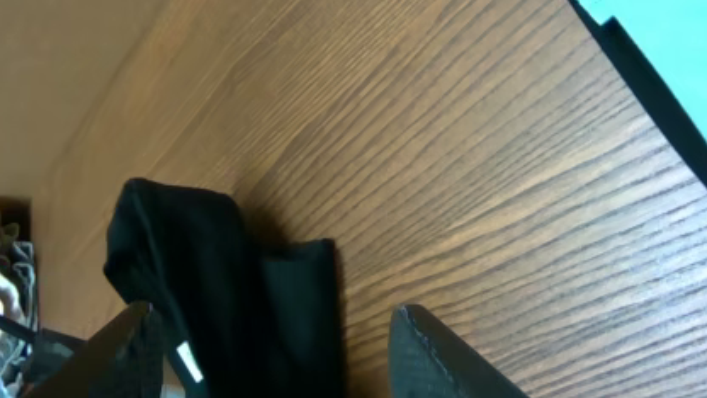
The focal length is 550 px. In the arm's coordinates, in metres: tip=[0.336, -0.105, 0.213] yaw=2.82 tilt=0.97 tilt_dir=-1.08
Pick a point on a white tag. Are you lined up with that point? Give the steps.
White tag: pixel (182, 347)
Going straight down, the gripper lands at: (640, 269)
Error right in the picture: about -0.234 m
Error up in the picture: about -0.056 m
Picture right, in the arm's axes = (cos(yaw), sin(yaw)) = (cos(2.82), sin(2.82)) = (-0.949, 0.316)
Picture up, in the arm's axes = (-sin(yaw), cos(yaw)) = (-0.316, -0.949)
Move = error right * picture right + error up * picture up = -0.234 * (-0.949, 0.316) + (-0.056) * (-0.316, -0.949) = (0.240, -0.021) m
Target = tip + move = (0.336, -0.105) + (0.240, -0.021) = (0.576, -0.126) m
Distance to move = sqrt(0.240^2 + (-0.021)^2) = 0.241 m
Lined up (within 0.02 m)? 0.241 >= 0.02, so no
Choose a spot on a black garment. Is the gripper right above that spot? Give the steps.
Black garment: pixel (247, 301)
Going straight down, the gripper lands at: (640, 269)
Error right in the picture: about -0.227 m
Error up in the picture: about -0.031 m
Picture right, in the arm's axes = (cos(yaw), sin(yaw)) = (cos(2.82), sin(2.82)) = (-0.949, 0.316)
Picture up, in the arm's axes = (-sin(yaw), cos(yaw)) = (-0.316, -0.949)
Move = error right * picture right + error up * picture up = -0.227 * (-0.949, 0.316) + (-0.031) * (-0.316, -0.949) = (0.225, -0.042) m
Target = tip + move = (0.336, -0.105) + (0.225, -0.042) = (0.561, -0.147) m
Distance to move = sqrt(0.225^2 + (-0.042)^2) = 0.229 m
Lined up (within 0.02 m)? 0.229 >= 0.02, so no
